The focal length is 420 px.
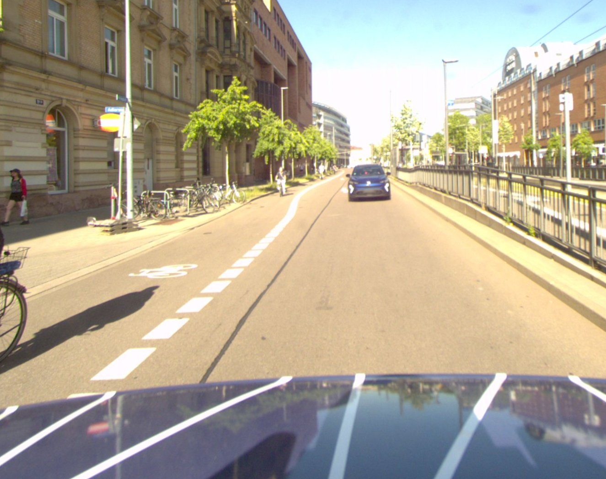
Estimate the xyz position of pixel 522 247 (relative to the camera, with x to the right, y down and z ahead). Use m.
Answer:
(3.55, 0.15, 6.40)

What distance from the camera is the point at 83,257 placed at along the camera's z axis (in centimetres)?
929

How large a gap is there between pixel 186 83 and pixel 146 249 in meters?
17.4

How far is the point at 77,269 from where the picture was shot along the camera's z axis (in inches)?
319

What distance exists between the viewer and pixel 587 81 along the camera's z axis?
181ft

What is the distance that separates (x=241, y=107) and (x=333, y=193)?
23.8 ft

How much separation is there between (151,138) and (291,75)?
44.3 m

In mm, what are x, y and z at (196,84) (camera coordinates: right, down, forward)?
(-6399, -9504, 25481)

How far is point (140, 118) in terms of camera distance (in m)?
19.5

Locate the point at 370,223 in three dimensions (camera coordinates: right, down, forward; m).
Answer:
(1.95, -0.47, 11.70)

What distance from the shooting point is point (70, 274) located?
766 centimetres

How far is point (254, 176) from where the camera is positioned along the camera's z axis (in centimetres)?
3783

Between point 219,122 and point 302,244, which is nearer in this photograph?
point 302,244

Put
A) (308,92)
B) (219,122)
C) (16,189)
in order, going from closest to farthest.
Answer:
(16,189) → (219,122) → (308,92)

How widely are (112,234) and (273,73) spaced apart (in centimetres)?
3852

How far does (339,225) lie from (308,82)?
217 feet

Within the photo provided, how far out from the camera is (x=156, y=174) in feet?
71.8

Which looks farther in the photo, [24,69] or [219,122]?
[219,122]

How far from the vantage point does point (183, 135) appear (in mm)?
24044

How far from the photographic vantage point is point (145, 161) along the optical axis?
20.3 metres

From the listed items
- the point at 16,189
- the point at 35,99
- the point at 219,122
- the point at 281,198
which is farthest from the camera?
the point at 281,198

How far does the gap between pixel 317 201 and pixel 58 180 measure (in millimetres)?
10078

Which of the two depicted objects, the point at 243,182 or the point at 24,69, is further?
the point at 243,182
